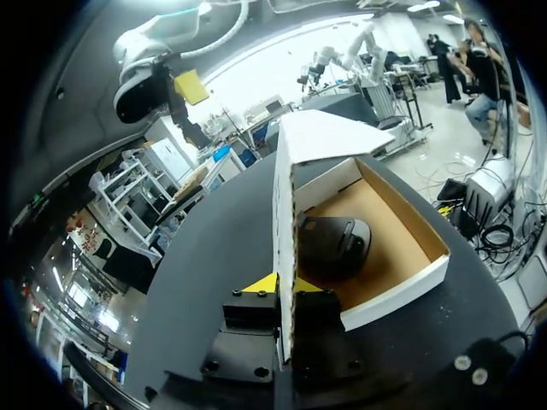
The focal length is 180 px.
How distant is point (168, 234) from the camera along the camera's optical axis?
5.155 ft

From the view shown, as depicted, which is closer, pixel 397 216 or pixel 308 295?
pixel 308 295

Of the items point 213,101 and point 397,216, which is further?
point 213,101

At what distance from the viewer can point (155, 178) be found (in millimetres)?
2844

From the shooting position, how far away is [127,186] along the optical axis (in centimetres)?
220.9

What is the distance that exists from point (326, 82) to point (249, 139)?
7.468 feet

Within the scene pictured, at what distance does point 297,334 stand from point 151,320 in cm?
45.5

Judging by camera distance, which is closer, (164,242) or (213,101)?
(164,242)

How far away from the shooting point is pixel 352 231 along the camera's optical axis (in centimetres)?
19.7

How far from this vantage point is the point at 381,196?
0.719ft

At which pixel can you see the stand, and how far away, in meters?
(336, 243), 0.194 meters

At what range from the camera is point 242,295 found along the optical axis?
3.03 inches

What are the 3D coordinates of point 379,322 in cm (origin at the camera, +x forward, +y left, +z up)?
(11.8, -8.6, -9.8)

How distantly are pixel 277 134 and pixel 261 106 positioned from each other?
11.877ft

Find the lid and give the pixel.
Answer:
[285, 214]

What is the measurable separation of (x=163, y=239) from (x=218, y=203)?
266.0 centimetres

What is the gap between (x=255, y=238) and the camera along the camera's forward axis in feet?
1.053

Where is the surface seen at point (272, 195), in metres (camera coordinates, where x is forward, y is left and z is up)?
(0.412, 0.021, 0.037)

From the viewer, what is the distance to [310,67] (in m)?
1.045
